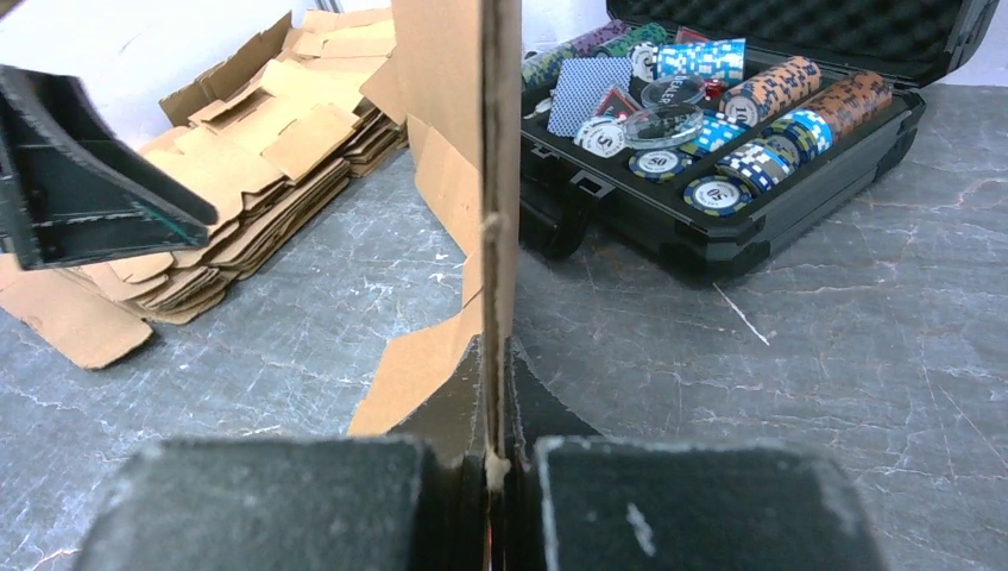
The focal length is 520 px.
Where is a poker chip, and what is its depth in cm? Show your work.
Location: (716, 195)
Opposite edges: (684, 190), (750, 201)
Size in the image = √((750 − 684)² + (201 − 190)²) = 67 px
Actual size ≈ 4.0 cm
Depth = focal length × actual size ÷ size in the image = 520 × 4.0 ÷ 67 = 31.0 cm
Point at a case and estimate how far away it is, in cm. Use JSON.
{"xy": [908, 41], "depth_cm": 36.0}
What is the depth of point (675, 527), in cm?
3.0
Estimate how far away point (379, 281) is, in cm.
43.1
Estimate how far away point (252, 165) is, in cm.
56.3
